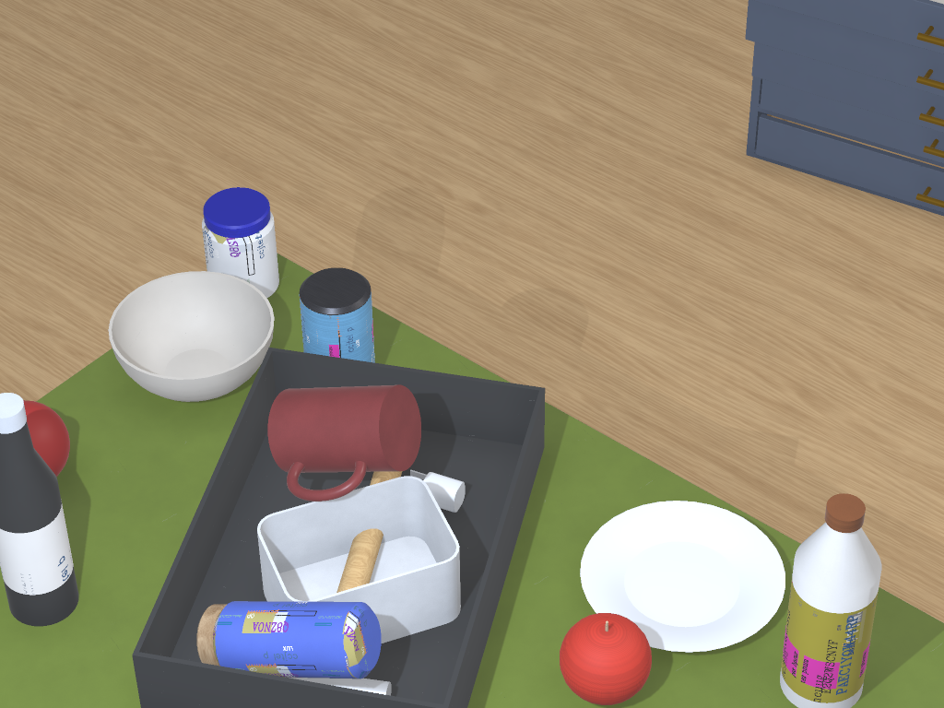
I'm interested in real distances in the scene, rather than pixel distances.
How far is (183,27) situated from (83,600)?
2.492m

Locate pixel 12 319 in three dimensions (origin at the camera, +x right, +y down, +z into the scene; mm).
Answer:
(-743, -56, 3686)

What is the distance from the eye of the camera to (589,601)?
6.374ft

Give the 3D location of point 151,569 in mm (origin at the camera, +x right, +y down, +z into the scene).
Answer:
(-281, 189, 1998)

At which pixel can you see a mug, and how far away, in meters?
(343, 434), 1.939 meters

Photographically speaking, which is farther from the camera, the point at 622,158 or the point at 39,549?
the point at 622,158

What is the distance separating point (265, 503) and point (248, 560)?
0.070 meters

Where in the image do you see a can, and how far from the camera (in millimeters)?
(337, 314), 2070 millimeters

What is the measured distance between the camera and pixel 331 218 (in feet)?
12.710

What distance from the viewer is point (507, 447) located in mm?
2103

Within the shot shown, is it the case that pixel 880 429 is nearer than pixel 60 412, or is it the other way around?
pixel 60 412

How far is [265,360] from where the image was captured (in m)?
2.088

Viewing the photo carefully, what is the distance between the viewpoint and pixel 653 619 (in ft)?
6.373

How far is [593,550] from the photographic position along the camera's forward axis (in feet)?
6.523

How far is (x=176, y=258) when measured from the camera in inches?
149.50

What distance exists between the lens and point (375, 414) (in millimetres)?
1926

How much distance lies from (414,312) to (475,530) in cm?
168.0

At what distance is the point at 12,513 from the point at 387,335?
0.493 metres

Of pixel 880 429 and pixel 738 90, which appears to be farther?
pixel 738 90
